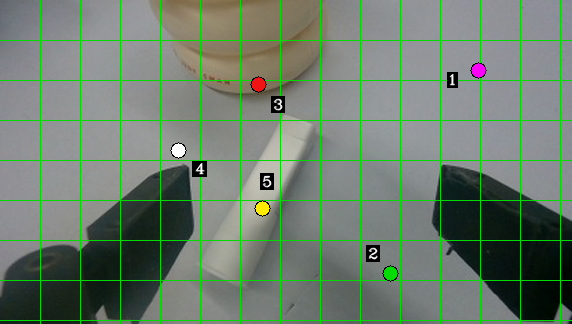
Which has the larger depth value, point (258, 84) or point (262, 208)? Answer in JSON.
{"answer": "point (258, 84)"}

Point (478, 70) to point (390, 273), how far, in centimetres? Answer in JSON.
{"answer_cm": 14.2}

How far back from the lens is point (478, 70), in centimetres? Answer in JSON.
{"answer_cm": 18.6}

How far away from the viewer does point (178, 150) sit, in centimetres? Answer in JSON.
{"answer_cm": 17.8}

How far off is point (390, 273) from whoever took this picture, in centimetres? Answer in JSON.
{"answer_cm": 13.8}

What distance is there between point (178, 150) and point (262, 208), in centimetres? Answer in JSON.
{"answer_cm": 7.4}

